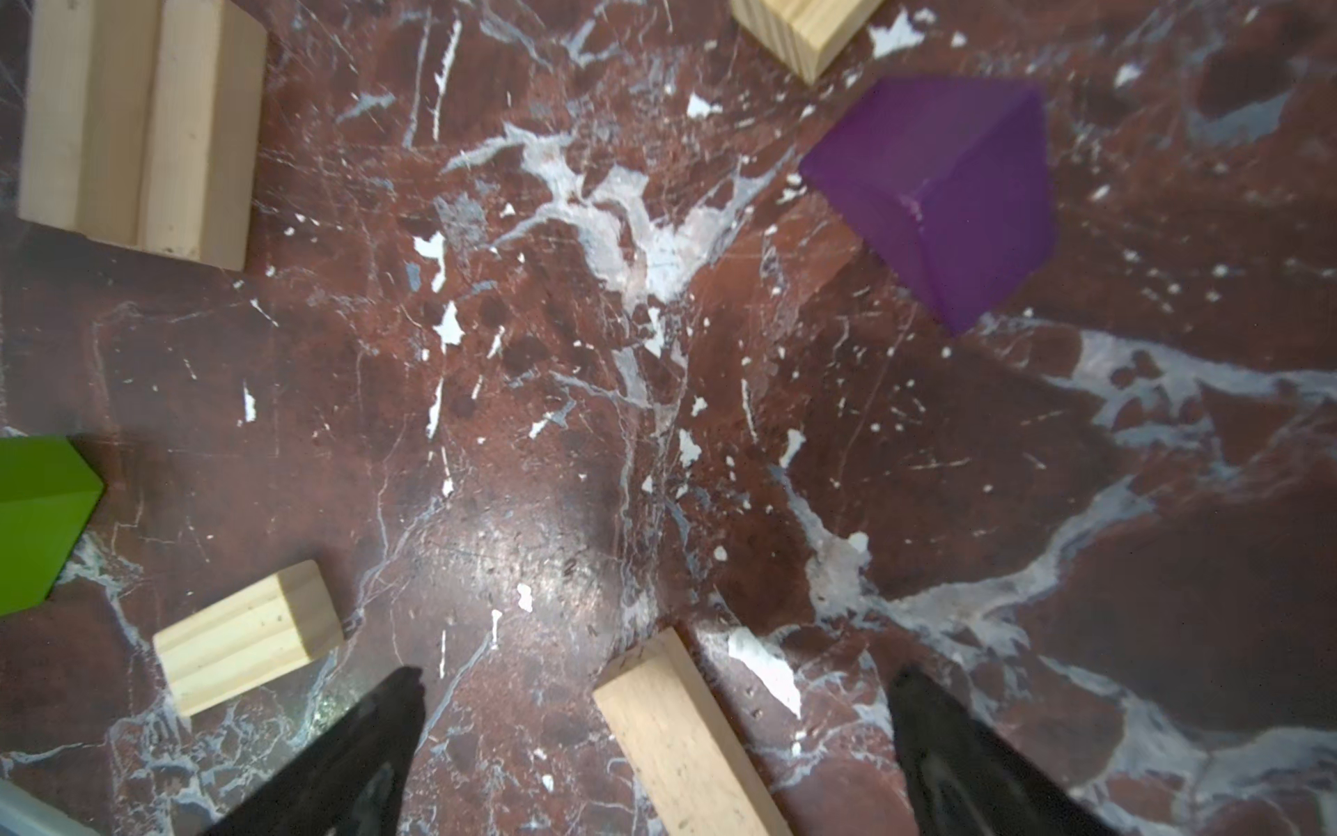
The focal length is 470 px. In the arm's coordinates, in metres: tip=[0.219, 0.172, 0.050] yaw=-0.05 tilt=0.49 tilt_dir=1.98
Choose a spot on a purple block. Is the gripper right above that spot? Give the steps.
Purple block: at (934, 195)
Spot straight below the gripper: (680, 601)
Offset right in the picture ~ 0.055 m
Offset up in the picture ~ 0.092 m
Picture right, in the arm's axes = (cos(yaw), sin(yaw)) = (cos(-0.05), sin(-0.05)) = (0.999, -0.050)
Picture up, in the arm's axes = (-sin(yaw), cos(yaw)) = (0.050, 0.999)
Move = offset right * picture right + offset up * picture up = 0.055 * (0.999, -0.050) + 0.092 * (0.050, 0.999) = (0.060, 0.089) m
Target = tip + move = (0.219, 0.172) + (0.060, 0.089) = (0.279, 0.261) m
Length of the move = sqrt(0.060**2 + 0.089**2) = 0.107 m
Lined up (within 0.02 m)? 0.107 >= 0.02, so no
